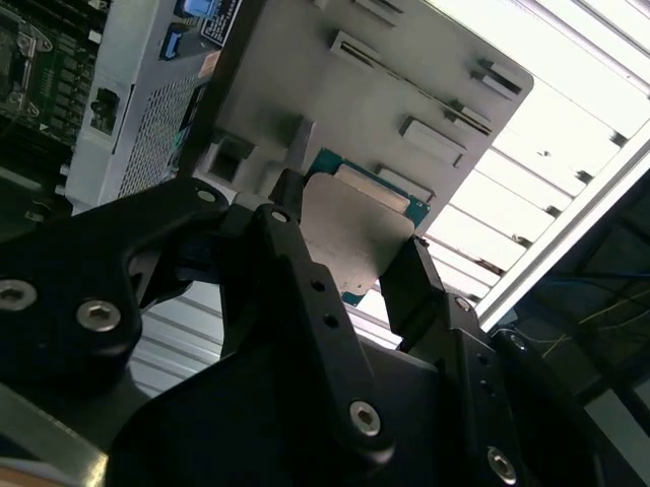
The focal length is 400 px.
deeper object, the cpu at (350, 239) vs the spot at pixel (166, 235) = The cpu at (350, 239).
deeper object, the spot at pixel (533, 425) vs the spot at pixel (228, 183) = The spot at pixel (228, 183).
deeper object, the spot at pixel (173, 28) vs the spot at pixel (345, 340) = The spot at pixel (173, 28).
deeper object, the spot at pixel (22, 160) vs the spot at pixel (410, 458) = The spot at pixel (22, 160).
Euclidean distance the spot at pixel (173, 28) to the cpu at (350, 239) = 5.1 inches.
point-to-point distance the spot at pixel (345, 340)–the spot at pixel (410, 458) = 0.9 inches.
line length the spot at pixel (533, 425) to the spot at pixel (228, 183) = 11.2 inches.
